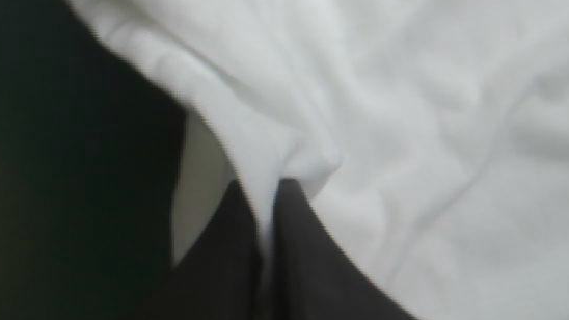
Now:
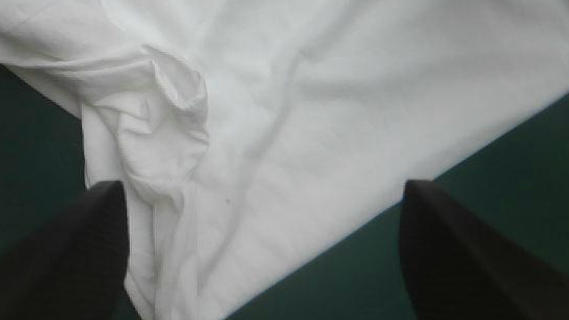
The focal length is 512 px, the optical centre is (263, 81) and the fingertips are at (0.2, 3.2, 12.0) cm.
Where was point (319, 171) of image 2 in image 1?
[503, 263]
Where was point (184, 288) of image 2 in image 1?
out of view
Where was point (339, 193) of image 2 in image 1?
[522, 300]
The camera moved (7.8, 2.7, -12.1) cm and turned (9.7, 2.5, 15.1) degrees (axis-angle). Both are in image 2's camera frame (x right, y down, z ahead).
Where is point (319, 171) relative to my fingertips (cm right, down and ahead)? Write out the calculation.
Same point in image 1: (503, 263)
Lens distortion: small
Corrected for the turn = (503, 263) rotated by (-9.7, -2.5, -15.1) degrees = (543, 290)
Parallax in x = 543 - 319 = 224 px
Pixels from centre = 543 - 263 = 280 px
Depth = (focal length · move right - pixels from centre · move ahead) / parallax = (512 · 7.8 - 280 · (-12.1)) / 224 = (3993.6 - (-3388)) / 224 = 7381.6 / 224 = 33.0 cm
Right of the camera = (x - centre x) · depth / focal length = (319 - 263) · 33.0 / 512 = 3.6 cm
Down from the camera = (y - centre y) · depth / focal length = (171 - 81) · 33.0 / 512 = 5.8 cm
Offset = (right, down, depth) - fingertips = (3.6, 5.8, 33.0) - (0.2, 3.2, 12.0) = (3.4, 2.6, 21.0) cm
Would closing now pinch that exact spot? no
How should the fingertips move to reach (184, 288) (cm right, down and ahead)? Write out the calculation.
Same point in image 1: out of view, so can't triangulate
Depth ≈ 28.4 cm
Right of the camera = (x - centre x) · depth / focal length = (184 - 263) · 28.4 / 512 = -4.4 cm
Down from the camera = (y - centre y) · depth / focal length = (288 - 81) · 28.4 / 512 = 11.5 cm
Offset = (right, down, depth) - fingertips = (-4.4, 11.5, 28.4) - (0.2, 3.2, 12.0) = (-4.6, 8.3, 16.4) cm
Would closing now pinch that exact spot? no
